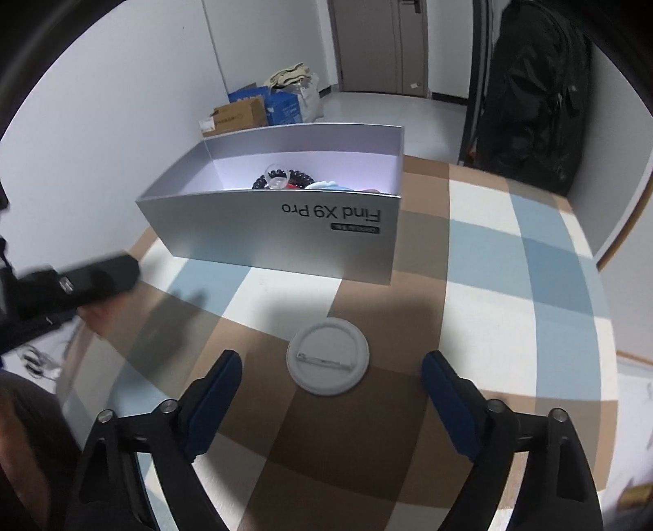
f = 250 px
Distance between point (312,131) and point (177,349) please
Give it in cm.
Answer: 18.1 cm
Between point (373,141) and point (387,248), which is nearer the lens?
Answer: Point (387,248)
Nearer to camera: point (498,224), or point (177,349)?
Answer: Point (177,349)
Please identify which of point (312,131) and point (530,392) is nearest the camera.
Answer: Point (530,392)
